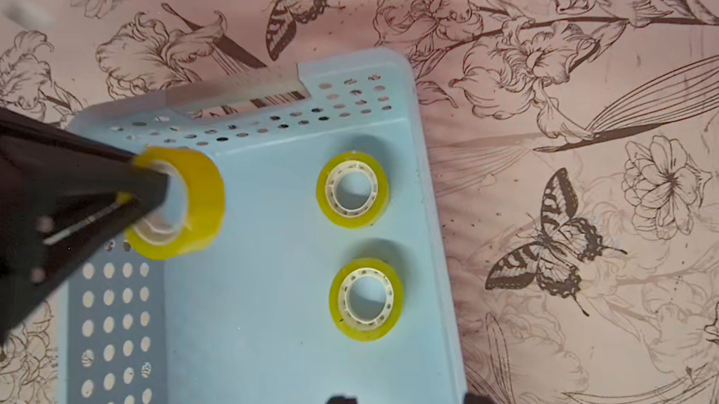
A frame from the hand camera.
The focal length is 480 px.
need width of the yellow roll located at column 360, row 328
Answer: ~0.048 m
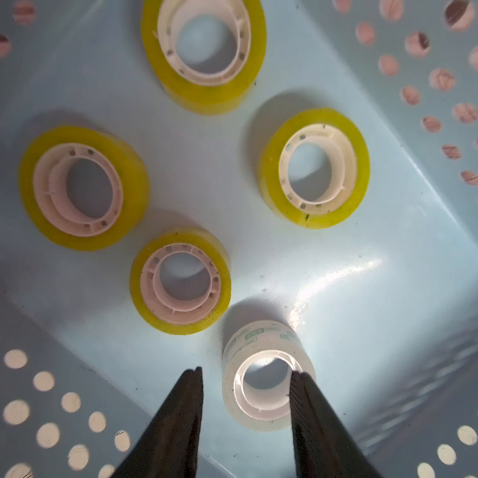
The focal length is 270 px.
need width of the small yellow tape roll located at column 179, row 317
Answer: ~0.046 m
